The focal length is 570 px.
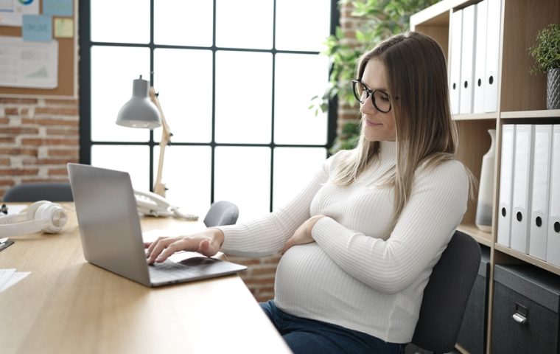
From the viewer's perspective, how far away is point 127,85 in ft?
11.7

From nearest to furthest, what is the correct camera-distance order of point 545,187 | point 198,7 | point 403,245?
point 403,245 → point 545,187 → point 198,7

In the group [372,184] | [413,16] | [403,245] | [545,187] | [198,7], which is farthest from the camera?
[198,7]

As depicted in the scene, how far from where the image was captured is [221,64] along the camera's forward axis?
3680mm

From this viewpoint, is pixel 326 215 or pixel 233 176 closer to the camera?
pixel 326 215

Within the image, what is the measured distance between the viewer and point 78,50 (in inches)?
135

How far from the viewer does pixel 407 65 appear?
1534 mm

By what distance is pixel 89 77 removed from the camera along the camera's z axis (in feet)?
11.5

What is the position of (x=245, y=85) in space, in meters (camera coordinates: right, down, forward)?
(-0.23, -0.60, 3.74)

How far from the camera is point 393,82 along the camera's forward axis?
155 centimetres

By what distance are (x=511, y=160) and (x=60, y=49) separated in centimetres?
256

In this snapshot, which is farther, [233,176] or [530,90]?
[233,176]

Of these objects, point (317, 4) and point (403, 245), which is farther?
point (317, 4)

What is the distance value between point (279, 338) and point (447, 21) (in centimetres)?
237

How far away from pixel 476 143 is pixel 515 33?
67 cm

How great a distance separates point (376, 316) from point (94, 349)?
2.46 feet

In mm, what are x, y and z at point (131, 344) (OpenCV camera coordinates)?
(-239, 269, 914)

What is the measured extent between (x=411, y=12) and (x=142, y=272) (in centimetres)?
256

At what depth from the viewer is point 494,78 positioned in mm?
2264

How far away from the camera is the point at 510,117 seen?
7.05 feet

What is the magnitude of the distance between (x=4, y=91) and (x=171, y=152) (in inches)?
40.6

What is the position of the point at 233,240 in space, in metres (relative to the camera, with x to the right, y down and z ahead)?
(-0.14, 0.19, 1.65)

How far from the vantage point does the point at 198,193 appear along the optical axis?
374 cm
